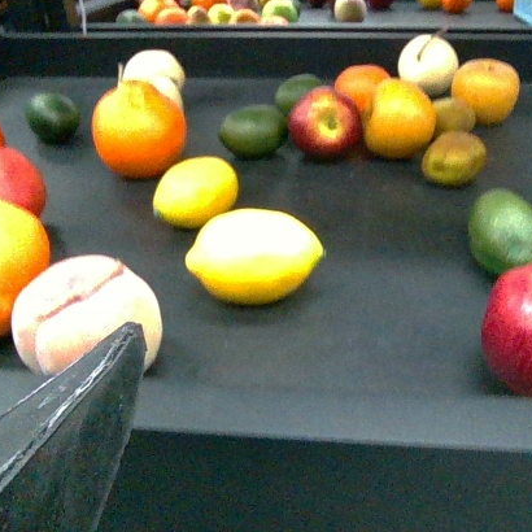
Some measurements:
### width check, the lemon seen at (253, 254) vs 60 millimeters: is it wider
yes

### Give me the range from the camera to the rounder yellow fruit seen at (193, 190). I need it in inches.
17.9 inches

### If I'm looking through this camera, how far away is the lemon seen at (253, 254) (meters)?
0.354 meters

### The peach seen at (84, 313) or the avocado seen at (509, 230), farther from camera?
the avocado

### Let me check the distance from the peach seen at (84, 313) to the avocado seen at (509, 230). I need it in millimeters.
292 millimeters

